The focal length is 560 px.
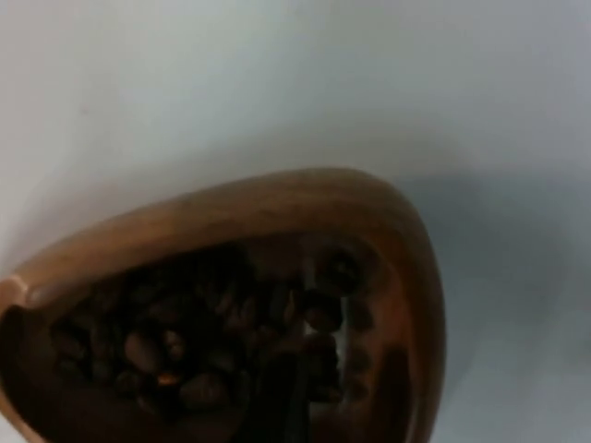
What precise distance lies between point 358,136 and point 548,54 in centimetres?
4.8

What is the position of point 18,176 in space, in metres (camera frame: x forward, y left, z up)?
(0.138, 0.067, 0.015)

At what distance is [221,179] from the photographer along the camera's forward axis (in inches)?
5.46

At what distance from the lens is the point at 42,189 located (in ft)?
0.456

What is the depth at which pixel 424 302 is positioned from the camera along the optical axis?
0.427 ft

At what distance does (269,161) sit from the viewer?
13.8 centimetres

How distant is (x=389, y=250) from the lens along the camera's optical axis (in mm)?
128

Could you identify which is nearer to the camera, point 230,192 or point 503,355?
point 230,192

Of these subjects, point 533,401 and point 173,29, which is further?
point 533,401

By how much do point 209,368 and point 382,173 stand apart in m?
0.065

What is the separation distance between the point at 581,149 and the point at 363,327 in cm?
6.8

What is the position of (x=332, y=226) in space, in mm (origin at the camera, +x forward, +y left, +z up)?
(125, -9, 2)

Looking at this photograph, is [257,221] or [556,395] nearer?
[257,221]

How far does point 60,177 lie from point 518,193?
0.369 feet

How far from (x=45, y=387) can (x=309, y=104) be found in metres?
0.093

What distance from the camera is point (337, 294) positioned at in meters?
0.137

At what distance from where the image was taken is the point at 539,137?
0.137 m

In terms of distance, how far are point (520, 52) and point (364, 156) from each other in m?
0.043

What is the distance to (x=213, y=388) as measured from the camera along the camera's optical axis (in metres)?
0.140

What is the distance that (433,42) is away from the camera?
0.132 metres

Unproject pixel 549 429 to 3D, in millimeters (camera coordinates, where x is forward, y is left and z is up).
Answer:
(156, -70, -53)
